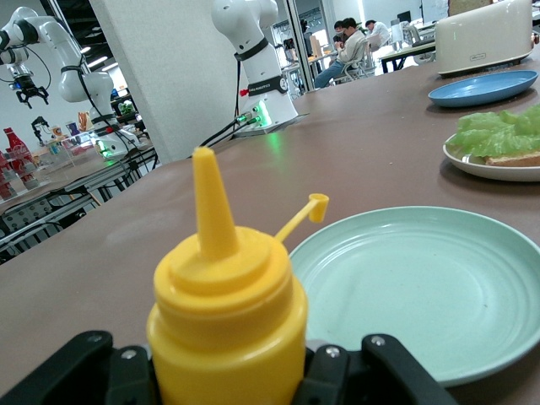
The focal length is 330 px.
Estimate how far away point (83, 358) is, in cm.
9.3
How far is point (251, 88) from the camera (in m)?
1.057
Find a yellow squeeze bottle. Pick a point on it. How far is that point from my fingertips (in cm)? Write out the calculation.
Where the fingertips would meet: pixel (250, 323), depth: about 16.4 cm
Yellow squeeze bottle: pixel (225, 328), depth: about 8.2 cm
Ahead = object depth - fingertip depth = 8.2 - 16.4 = -8.2 cm
Right of the fingertips: about -0.1 cm
Down from the fingertips: about -2.8 cm
Distance = sqrt(ahead^2 + right^2 + down^2) = sqrt((-8.2)^2 + (-0.1)^2 + (-2.8)^2) = 8.7 cm
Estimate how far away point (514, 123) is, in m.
0.428
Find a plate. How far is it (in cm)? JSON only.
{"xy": [443, 280], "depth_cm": 25.8}
